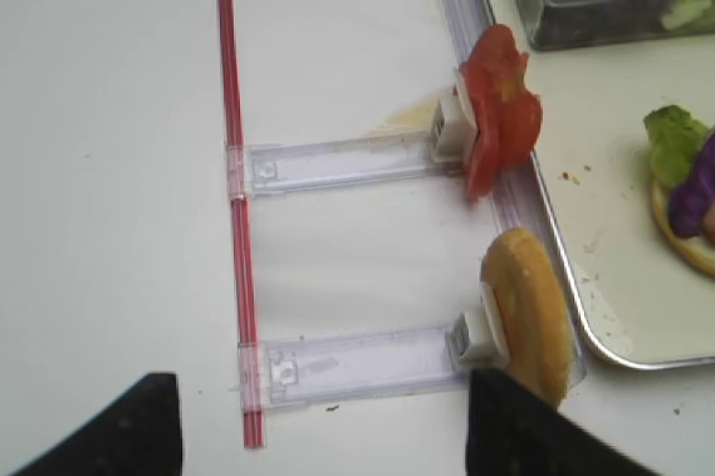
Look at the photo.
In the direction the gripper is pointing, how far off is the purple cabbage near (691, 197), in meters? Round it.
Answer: 0.24
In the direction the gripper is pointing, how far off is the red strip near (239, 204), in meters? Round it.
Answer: 0.28
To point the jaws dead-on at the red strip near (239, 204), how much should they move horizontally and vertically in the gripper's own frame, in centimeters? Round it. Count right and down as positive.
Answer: -5, 3
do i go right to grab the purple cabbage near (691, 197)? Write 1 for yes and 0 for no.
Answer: 1
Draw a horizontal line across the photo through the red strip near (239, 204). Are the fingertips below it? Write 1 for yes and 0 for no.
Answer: 1
